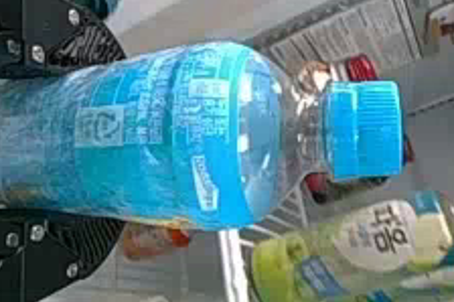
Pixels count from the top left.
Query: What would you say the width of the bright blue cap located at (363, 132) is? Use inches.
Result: 1.0 inches
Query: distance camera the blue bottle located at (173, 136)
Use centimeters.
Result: 12.3 centimeters
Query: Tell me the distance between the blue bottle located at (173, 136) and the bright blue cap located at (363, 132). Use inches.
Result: 2.3 inches
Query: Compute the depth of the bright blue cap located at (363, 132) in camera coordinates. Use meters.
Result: 0.137 meters
